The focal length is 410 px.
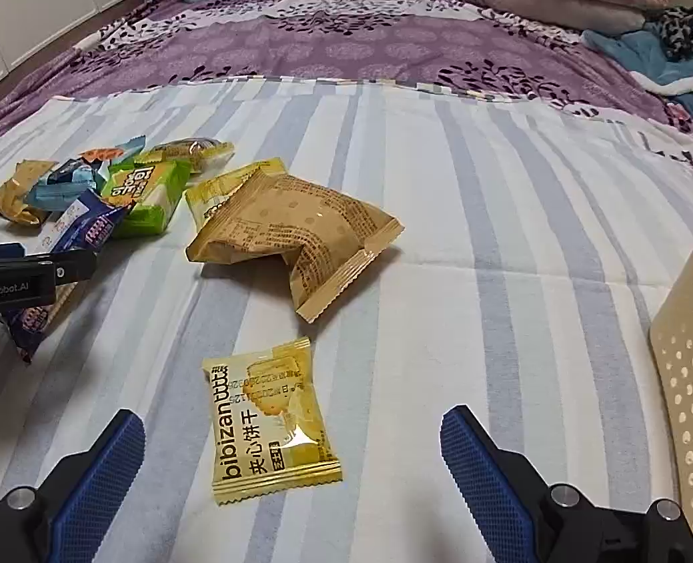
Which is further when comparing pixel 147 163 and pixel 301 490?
pixel 147 163

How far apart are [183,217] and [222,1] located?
1242 millimetres

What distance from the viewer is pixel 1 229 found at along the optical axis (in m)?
0.282

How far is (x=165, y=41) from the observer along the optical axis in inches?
32.96

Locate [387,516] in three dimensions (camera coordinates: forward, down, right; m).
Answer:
(0.147, 0.095, 0.019)

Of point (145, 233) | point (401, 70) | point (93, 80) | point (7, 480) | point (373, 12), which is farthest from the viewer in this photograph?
point (373, 12)

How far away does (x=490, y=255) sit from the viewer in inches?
9.60

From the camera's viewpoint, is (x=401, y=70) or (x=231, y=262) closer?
(x=231, y=262)

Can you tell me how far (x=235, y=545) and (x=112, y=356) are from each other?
0.125 m

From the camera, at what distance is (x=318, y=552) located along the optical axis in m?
0.136

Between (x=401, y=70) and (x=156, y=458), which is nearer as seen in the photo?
(x=156, y=458)

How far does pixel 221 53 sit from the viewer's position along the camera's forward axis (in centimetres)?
73.3

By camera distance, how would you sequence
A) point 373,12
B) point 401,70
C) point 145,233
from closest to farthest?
1. point 145,233
2. point 401,70
3. point 373,12

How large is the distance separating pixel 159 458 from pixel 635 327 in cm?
27.2

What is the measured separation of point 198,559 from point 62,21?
50.69 inches

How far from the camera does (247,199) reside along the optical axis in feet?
0.764

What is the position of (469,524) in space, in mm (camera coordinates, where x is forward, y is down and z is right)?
(143, 98, 54)

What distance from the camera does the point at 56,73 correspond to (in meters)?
0.770

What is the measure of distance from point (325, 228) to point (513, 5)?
4.010 feet

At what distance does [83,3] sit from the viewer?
82.7 cm

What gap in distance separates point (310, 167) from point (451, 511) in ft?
0.848

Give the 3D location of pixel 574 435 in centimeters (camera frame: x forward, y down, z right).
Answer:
(16.6, 7.1, 11.2)

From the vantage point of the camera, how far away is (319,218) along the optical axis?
0.672ft
